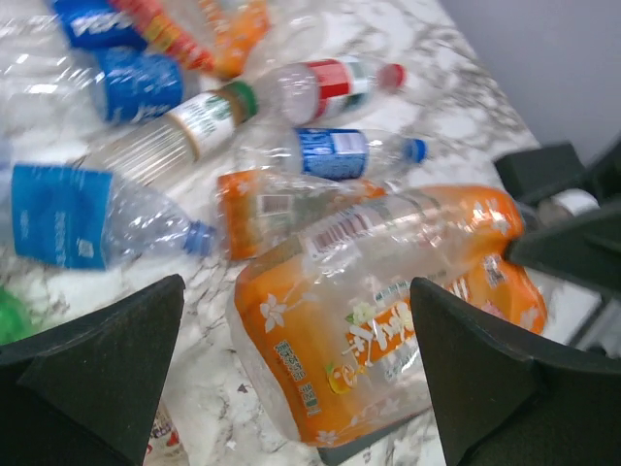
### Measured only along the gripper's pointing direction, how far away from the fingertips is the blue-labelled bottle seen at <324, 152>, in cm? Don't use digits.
Twenty-three centimetres.

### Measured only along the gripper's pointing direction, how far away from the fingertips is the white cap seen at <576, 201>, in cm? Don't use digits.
Seven centimetres.

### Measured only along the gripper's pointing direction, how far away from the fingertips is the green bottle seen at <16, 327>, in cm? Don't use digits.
Five centimetres.

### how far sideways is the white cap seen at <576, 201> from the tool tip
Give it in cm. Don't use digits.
Right: fifteen centimetres.

